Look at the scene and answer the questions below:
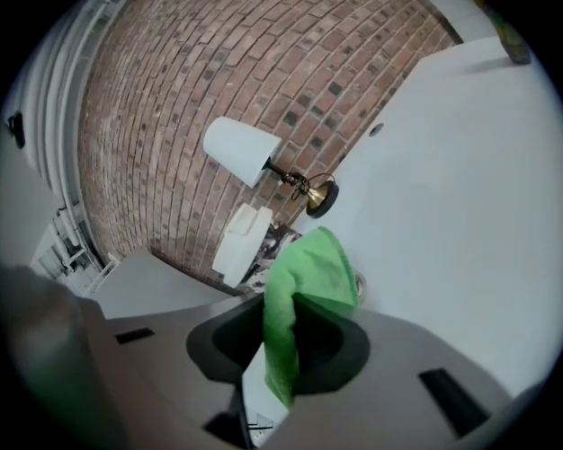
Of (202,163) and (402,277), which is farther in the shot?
(202,163)

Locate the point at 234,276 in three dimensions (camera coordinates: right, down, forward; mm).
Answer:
(-39, 43, 105)

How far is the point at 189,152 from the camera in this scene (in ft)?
1.45

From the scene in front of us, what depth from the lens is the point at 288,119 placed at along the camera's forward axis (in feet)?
1.27

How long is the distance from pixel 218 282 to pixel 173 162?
781mm

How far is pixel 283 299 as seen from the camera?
0.09 m

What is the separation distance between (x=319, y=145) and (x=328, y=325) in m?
0.51

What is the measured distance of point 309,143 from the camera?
428 millimetres

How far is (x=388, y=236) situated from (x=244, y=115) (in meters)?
0.53

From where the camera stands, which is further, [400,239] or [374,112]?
[374,112]

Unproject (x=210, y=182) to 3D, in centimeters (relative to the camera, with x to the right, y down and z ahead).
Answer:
(-29.6, -17.5, 50.8)

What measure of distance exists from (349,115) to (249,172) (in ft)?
1.35

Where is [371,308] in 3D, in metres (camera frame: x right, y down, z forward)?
(0.118, 0.109, 0.139)

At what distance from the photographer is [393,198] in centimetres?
18.8

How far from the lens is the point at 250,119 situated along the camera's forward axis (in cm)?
38.9

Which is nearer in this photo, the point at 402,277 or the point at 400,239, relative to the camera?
the point at 402,277

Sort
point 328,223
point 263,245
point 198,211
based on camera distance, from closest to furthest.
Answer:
1. point 263,245
2. point 328,223
3. point 198,211

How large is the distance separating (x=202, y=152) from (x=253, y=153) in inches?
12.22

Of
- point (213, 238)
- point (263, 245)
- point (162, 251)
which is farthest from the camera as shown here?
point (162, 251)

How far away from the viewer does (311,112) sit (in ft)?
1.23

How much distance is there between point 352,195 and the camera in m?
0.30

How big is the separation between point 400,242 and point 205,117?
0.65 metres

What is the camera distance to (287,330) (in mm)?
85
